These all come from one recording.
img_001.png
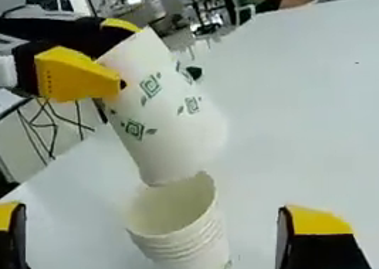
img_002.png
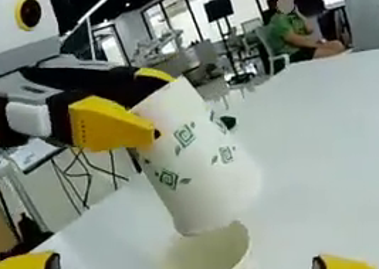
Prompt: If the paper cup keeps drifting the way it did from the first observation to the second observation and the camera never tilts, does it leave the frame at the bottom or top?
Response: Bottom

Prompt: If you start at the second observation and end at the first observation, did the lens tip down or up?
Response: Down

